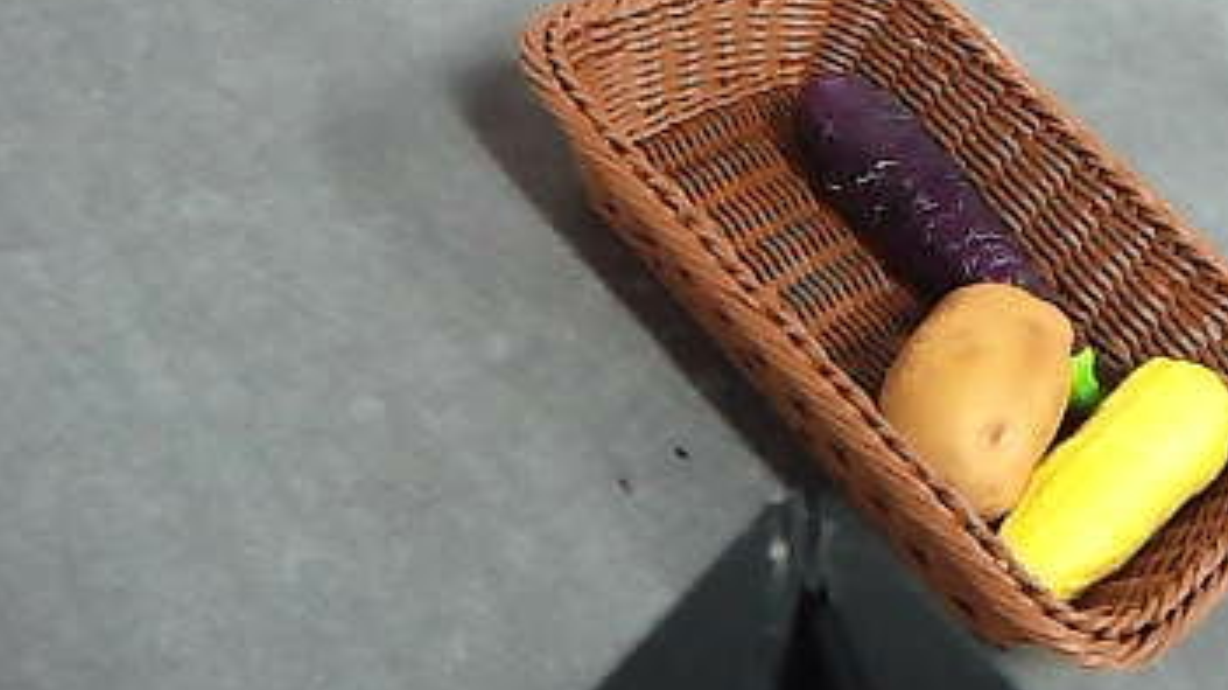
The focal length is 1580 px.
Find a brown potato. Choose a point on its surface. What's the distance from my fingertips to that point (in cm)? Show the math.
Where the fingertips would meet: at (802, 552), depth ≈ 13.3 cm
Brown potato: at (974, 387), depth ≈ 49.9 cm
Forward = object depth - fingertip depth = 49.9 - 13.3 = 36.6 cm
Right of the fingertips ≈ 5.4 cm
Down from the fingertips ≈ 2.2 cm
Total distance = √(forward² + right² + down²) = √(36.6² + 5.4² + 2.2²) = 37.1 cm
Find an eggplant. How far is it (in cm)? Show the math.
Location: (872, 159)
Edges: (871, 244), (960, 165)
Size in the image = √((960 - 871)² + (244 - 165)²) = 119 px
Real size ≈ 4.6 cm
Distance = focal length × real size / size in the image = 1580 × 4.6 / 119 = 61.1 cm
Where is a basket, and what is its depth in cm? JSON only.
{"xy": [673, 71], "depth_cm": 59.5}
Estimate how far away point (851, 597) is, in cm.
11.0
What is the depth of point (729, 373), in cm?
55.0
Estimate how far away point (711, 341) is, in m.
0.555
